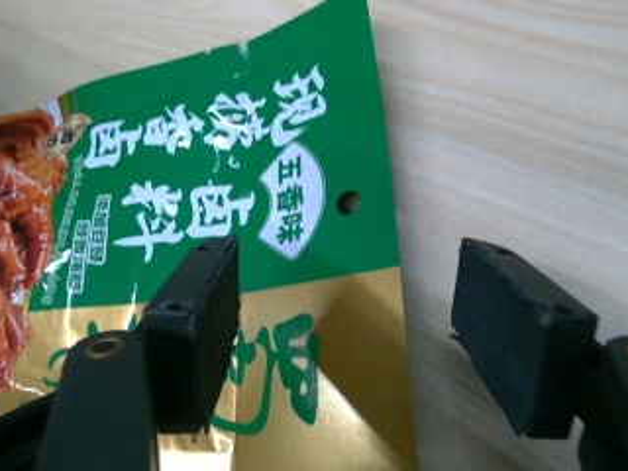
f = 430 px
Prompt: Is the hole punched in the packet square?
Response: No, the hole in the packet is round.

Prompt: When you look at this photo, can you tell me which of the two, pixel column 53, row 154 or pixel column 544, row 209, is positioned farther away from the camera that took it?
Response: Pixel column 53, row 154, I'd say.

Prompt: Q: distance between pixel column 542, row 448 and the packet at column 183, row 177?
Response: ~136 millimetres

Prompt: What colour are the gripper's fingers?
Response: Black.

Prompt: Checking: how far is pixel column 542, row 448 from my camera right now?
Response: Approximately 105 millimetres.

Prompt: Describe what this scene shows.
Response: A green and gold food packet with Chinese writing lies on a pale surface with a wood-like grain. A picture of reddish-brown food is printed on its left side. Two gripper fingers reach in from the bottom, one over the packet and the other to its right.

